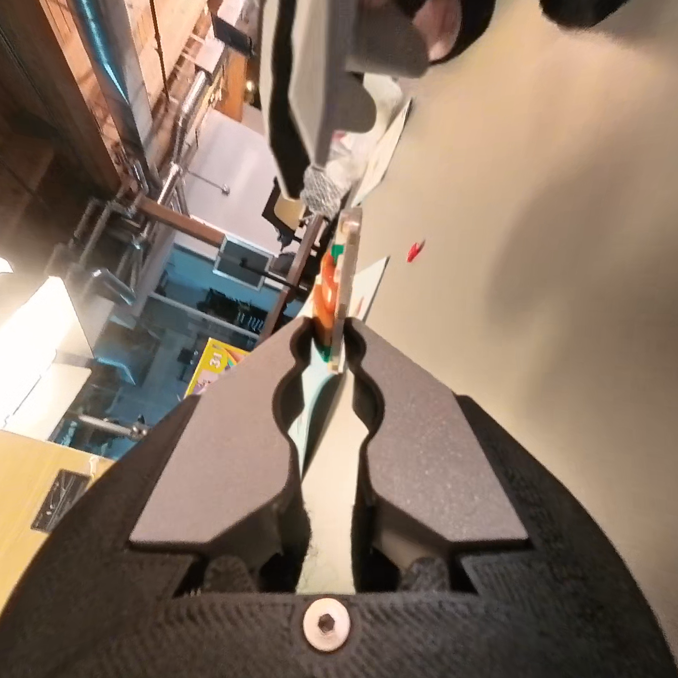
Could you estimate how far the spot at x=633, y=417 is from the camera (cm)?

10.9 cm

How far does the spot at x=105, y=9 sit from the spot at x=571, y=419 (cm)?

412.2 cm

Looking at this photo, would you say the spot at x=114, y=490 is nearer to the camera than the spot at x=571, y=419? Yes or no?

yes

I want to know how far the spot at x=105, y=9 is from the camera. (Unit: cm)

294.7 cm

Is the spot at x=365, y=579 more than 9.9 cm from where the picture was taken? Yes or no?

yes

